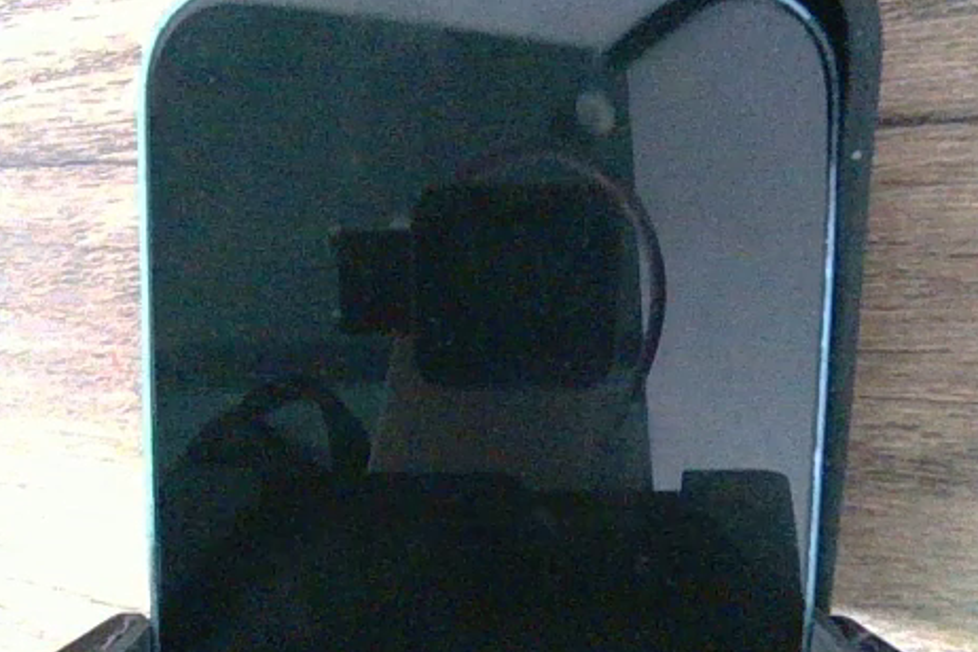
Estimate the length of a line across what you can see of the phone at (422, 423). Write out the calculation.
Real size ~ 7.1 cm
Edge pixels: (151, 423), (824, 423)
Size in pixels = 824 - 151 = 673 px
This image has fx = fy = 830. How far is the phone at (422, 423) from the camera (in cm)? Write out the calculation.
Depth = focal length * real size / size in pixels = 830 * 7.1 / 673 = 8.8 cm
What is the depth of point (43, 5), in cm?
12.9
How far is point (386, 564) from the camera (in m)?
0.088
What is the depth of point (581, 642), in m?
0.087
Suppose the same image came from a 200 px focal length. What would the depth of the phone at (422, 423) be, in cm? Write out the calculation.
Depth = focal length * real size / size in pixels = 200 * 7.1 / 673 = 2.1 cm
